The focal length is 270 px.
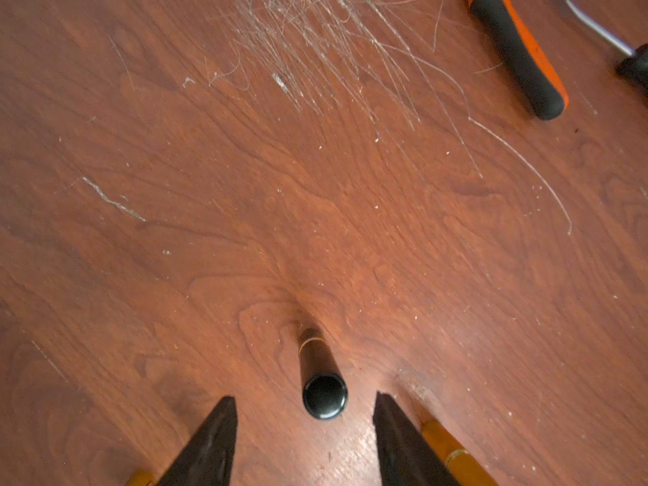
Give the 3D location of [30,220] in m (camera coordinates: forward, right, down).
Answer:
(0.179, -0.205, -0.015)

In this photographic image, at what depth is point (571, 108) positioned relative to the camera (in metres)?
0.234

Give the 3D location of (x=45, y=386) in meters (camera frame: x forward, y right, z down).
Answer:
(0.174, -0.192, 0.092)

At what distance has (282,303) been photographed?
0.642 feet

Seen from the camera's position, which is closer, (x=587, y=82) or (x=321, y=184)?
(x=321, y=184)

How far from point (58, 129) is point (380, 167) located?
233 millimetres

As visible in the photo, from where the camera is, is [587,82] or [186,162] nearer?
[186,162]

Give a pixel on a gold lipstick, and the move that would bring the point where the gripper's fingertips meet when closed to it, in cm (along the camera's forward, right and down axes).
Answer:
(452, 449), offset (8.0, 8.6, 7.0)

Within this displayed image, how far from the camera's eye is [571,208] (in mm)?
229

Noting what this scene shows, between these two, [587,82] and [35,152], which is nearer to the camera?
[35,152]

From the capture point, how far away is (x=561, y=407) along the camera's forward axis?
21.9 cm

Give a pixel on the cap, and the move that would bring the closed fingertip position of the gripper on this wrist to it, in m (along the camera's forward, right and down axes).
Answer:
(324, 398), offset (0.026, 0.005, 0.012)

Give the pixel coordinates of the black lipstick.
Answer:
(314, 353)

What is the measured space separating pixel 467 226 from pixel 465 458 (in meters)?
0.145

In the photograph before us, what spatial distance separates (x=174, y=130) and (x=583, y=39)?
0.332m

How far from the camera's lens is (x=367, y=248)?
0.206m

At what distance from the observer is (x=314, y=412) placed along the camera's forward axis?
0.379ft

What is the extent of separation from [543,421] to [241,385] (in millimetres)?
232

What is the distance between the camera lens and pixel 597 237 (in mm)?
231

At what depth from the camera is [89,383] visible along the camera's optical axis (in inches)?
6.97

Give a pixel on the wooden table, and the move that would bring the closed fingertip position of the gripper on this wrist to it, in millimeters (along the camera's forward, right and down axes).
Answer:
[136, 210], offset (93, -128, -74)
